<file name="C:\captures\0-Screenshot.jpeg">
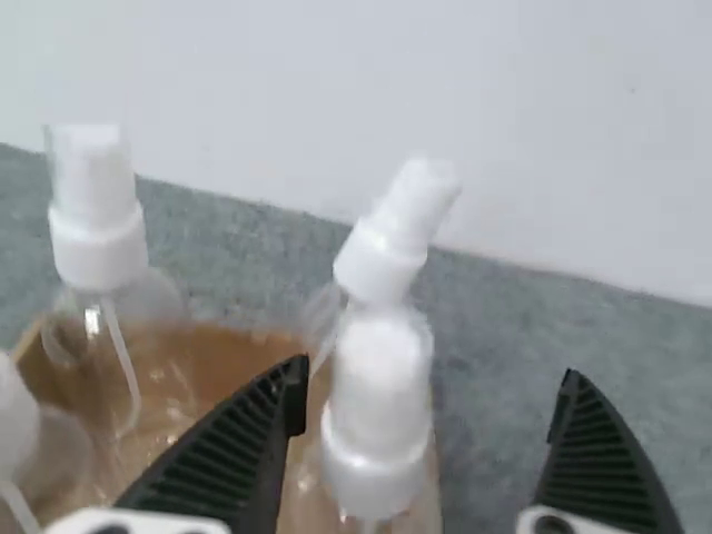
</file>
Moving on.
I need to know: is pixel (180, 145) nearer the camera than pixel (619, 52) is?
nope

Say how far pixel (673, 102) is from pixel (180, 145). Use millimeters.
305 mm

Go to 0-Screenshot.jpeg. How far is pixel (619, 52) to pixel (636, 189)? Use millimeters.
89 mm

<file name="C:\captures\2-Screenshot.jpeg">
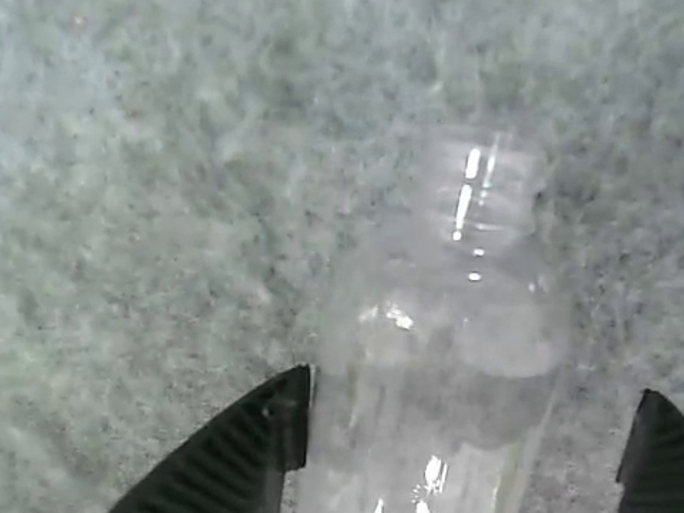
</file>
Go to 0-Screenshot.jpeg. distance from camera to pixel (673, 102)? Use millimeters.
273 mm

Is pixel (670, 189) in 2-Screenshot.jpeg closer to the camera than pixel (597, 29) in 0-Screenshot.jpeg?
yep

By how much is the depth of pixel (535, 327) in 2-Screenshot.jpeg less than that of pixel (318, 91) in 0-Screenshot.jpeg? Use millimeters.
181 mm

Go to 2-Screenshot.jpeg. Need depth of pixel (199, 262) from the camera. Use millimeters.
134 mm

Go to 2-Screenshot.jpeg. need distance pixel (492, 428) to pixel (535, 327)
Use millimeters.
24 mm

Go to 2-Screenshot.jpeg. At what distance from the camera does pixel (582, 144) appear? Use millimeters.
118 mm

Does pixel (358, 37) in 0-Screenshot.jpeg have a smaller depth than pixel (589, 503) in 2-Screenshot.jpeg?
nope

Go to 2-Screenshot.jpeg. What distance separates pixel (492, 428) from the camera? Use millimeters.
131 mm

